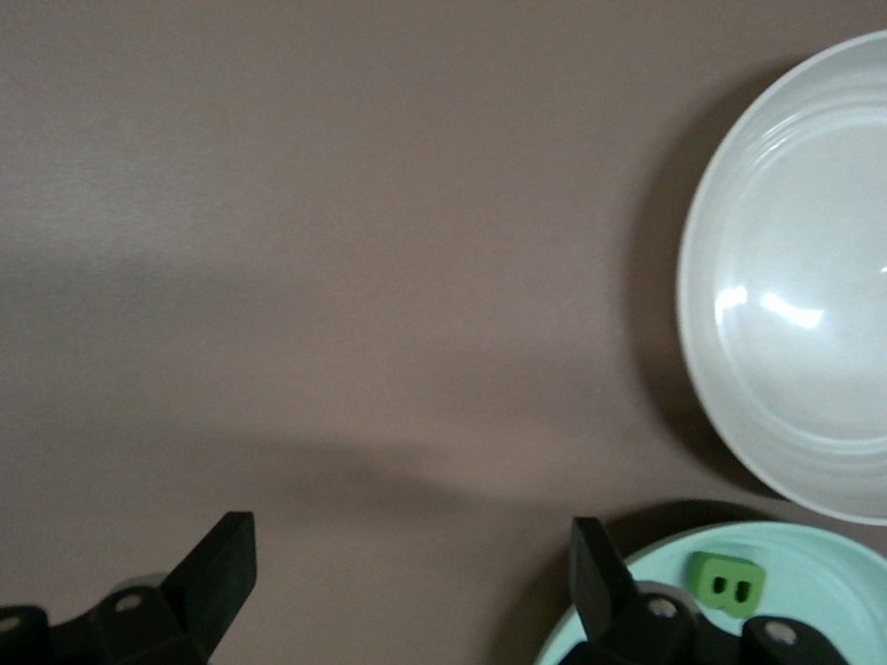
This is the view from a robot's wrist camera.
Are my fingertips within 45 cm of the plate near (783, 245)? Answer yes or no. yes
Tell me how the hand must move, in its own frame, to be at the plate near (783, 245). right: 16.2 cm, then up: 9.7 cm, then forward: 8.6 cm
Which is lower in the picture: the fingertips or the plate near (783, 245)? the fingertips
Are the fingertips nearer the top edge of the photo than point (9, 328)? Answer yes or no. no
